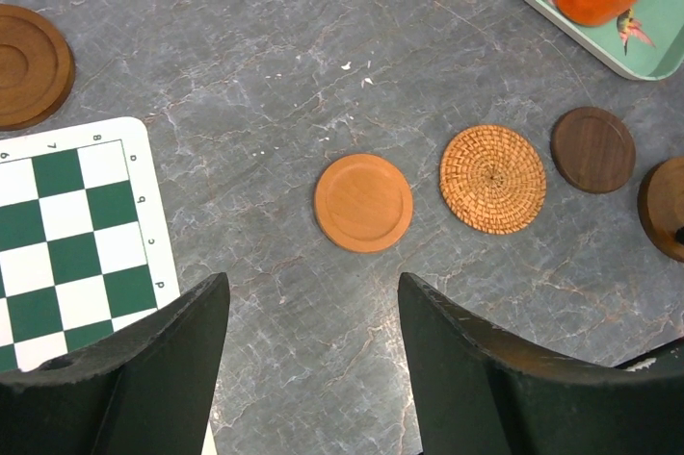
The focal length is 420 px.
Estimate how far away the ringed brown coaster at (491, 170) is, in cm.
41.2
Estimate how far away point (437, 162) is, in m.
0.39
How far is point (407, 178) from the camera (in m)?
0.39
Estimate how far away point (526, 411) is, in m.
0.06
